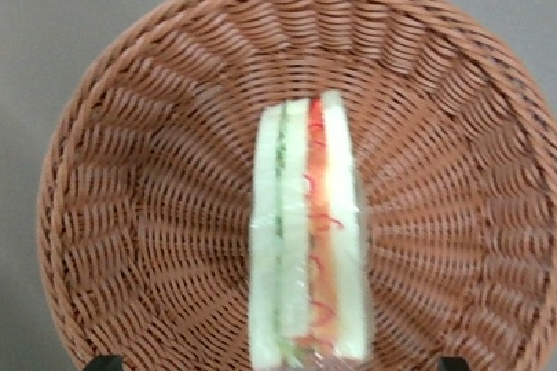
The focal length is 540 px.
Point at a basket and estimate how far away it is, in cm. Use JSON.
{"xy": [157, 215], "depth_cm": 32.7}
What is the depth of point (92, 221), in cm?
30.7
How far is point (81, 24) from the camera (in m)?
0.324
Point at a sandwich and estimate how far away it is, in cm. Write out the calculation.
Location: (310, 235)
Edge pixels: (249, 245), (366, 238)
Size in pixels = √((366 − 249)² + (245 − 238)²) = 117 px
Physical size ≈ 5.4 cm
Depth = focal length × physical size ÷ size in pixels = 540 × 5.4 ÷ 117 = 24.9 cm
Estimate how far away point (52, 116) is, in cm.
33.3
